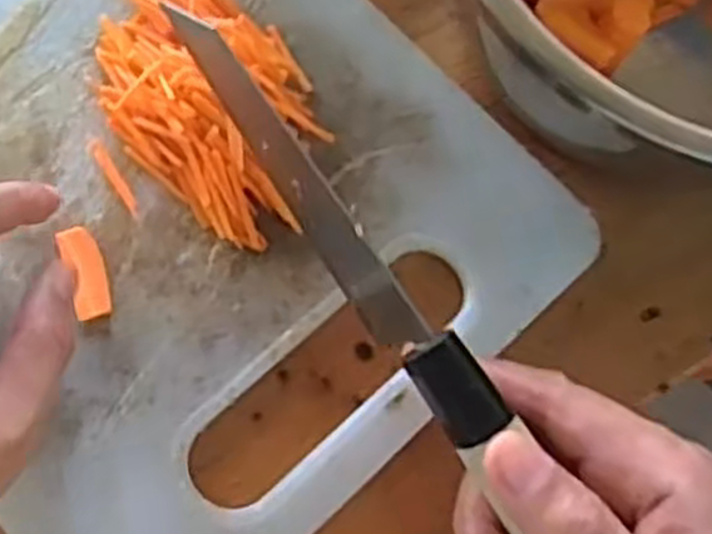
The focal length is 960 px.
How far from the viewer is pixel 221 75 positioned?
382 mm

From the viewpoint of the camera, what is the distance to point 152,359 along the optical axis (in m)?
0.359

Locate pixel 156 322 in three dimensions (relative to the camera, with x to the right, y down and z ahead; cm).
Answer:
(-7.6, 2.1, 36.3)

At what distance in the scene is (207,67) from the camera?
1.248 feet

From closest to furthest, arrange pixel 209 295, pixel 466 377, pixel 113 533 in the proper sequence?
pixel 466 377, pixel 113 533, pixel 209 295

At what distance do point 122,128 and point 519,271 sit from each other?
17.0cm

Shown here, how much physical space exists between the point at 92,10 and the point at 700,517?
0.968ft

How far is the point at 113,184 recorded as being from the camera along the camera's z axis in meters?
0.375

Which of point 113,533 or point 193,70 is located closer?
point 113,533

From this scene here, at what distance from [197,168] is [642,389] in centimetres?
19.6

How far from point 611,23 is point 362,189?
5.05 inches

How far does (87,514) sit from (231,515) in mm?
50

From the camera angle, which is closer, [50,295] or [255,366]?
[50,295]

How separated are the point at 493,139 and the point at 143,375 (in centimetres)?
17.3

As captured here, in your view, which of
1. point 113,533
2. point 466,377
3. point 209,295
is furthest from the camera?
point 209,295

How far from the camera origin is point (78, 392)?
0.349 metres

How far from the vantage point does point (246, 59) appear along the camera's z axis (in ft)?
1.264

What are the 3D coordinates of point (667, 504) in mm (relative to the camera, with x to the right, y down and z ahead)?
(87, 66, 292)

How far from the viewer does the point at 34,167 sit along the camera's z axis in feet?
1.219

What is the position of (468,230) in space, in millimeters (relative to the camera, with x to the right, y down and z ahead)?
(45, -16, 399)

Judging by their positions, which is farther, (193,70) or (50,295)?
(193,70)

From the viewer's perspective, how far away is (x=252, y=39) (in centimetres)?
38.9

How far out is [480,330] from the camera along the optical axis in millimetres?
388
